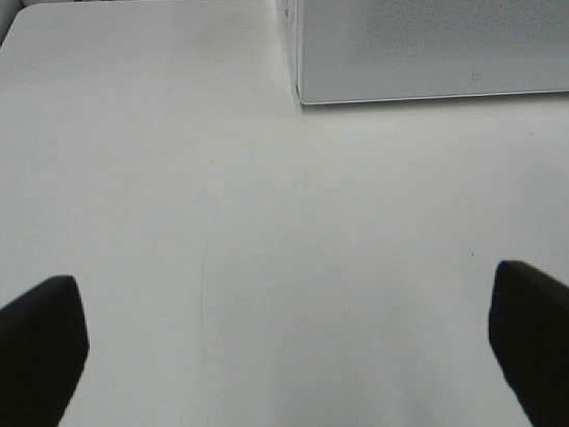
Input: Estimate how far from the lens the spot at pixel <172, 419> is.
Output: About 34.3 cm.
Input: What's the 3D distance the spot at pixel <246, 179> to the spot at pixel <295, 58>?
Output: About 12.9 cm.
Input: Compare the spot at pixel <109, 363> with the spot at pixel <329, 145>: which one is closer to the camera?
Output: The spot at pixel <109, 363>.
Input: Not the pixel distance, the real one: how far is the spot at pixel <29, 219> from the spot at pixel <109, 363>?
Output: About 16.0 cm.
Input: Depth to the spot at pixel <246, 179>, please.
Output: About 47.4 cm.
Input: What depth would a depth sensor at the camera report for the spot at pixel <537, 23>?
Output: About 45.6 cm.
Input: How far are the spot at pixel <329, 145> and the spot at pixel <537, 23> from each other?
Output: About 21.4 cm.
